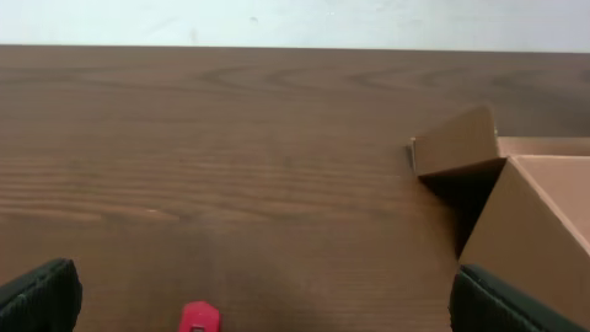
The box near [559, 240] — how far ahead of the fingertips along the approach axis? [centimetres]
8.8

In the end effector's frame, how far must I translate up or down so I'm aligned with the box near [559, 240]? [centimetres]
down by 6.1

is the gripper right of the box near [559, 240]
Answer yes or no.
No

